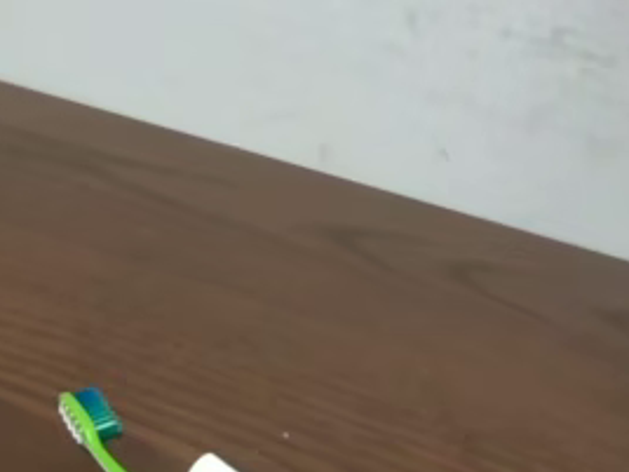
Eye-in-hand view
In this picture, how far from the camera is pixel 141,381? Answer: 36.2 centimeters.
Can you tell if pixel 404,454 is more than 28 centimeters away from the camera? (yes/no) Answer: Yes.
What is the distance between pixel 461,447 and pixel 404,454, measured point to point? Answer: 3.2 centimeters.
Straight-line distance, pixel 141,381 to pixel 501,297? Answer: 26.4 centimeters.
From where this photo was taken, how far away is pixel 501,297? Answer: 52.3 centimeters.
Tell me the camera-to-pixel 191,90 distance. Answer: 61.7 centimeters.
